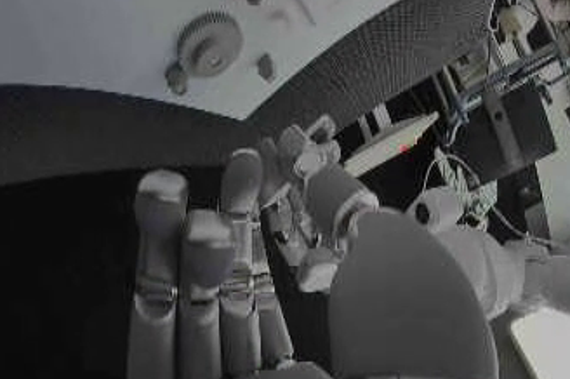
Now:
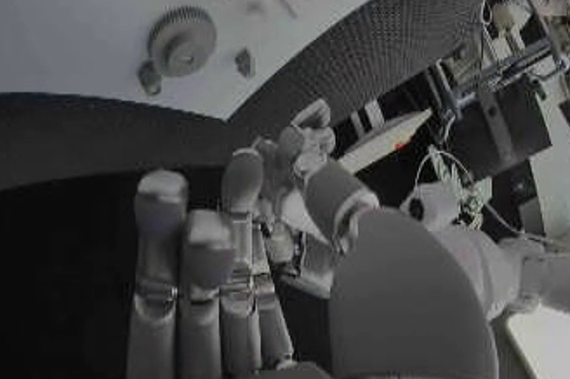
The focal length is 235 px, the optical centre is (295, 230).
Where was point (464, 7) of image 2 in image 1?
[473, 15]
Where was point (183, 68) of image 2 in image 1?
[210, 70]
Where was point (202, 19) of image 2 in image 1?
[230, 25]
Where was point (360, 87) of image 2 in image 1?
[371, 91]
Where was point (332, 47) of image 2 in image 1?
[347, 53]
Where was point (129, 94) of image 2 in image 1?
[156, 93]
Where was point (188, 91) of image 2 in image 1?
[212, 92]
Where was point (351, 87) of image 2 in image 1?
[362, 91]
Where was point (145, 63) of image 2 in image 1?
[173, 64]
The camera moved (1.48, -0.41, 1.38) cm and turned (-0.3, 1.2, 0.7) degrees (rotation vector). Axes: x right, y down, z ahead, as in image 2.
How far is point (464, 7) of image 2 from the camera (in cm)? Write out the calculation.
Match in image 1: (473, 15)
Lens distortion: too large to triangulate
Depth by eye: about 29.2 cm
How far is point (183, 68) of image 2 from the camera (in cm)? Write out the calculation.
Match in image 1: (210, 70)
Lens distortion: too large to triangulate
Depth by eye: about 17.3 cm
